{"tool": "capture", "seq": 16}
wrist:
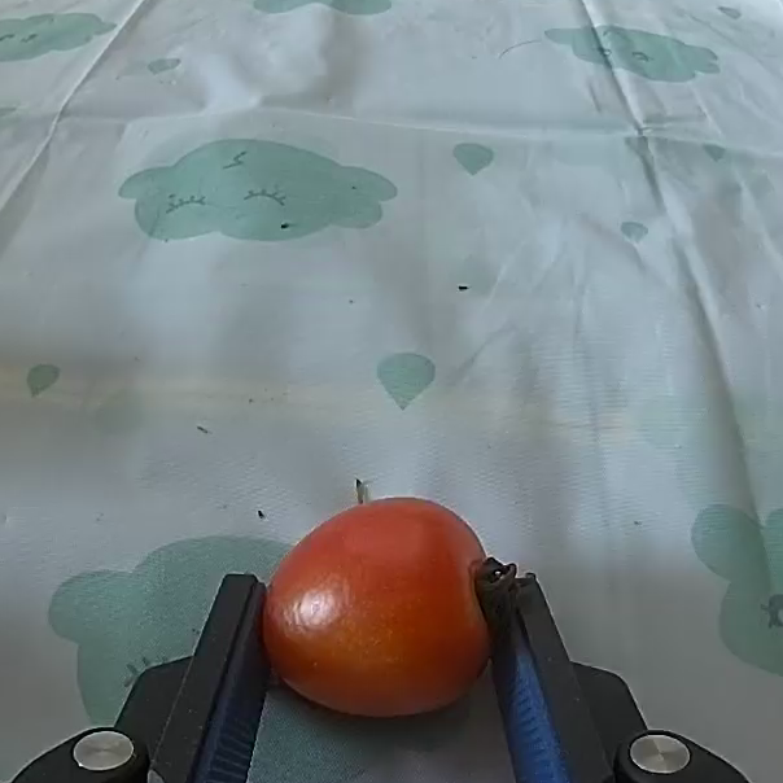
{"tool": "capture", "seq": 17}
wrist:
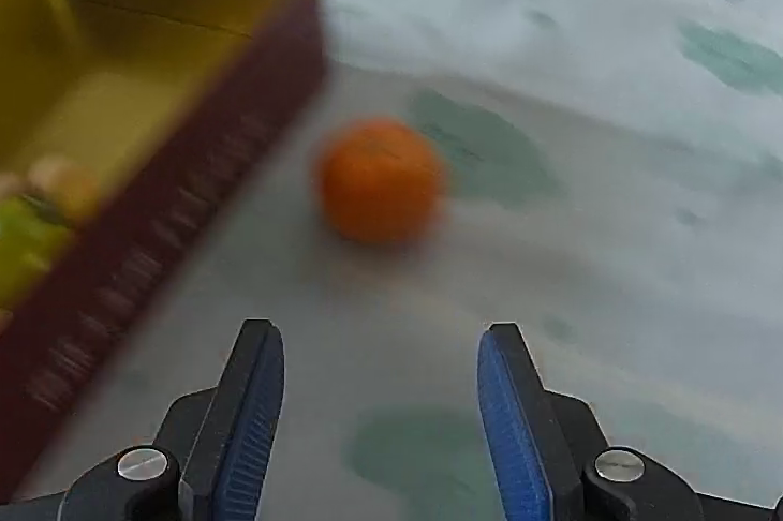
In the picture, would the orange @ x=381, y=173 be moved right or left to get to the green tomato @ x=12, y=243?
left

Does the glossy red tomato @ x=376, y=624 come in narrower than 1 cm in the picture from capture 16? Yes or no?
No.

